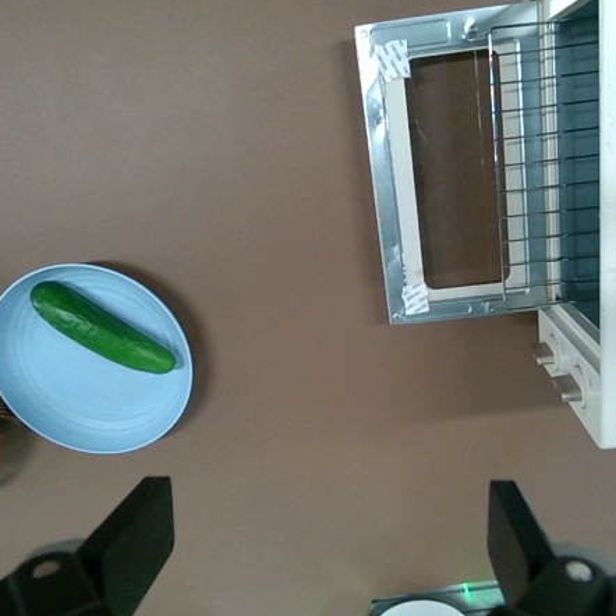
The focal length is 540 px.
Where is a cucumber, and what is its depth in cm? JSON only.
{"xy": [66, 308], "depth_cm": 55.3}
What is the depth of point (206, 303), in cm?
59.1
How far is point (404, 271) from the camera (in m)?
0.546
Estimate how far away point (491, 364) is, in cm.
61.6
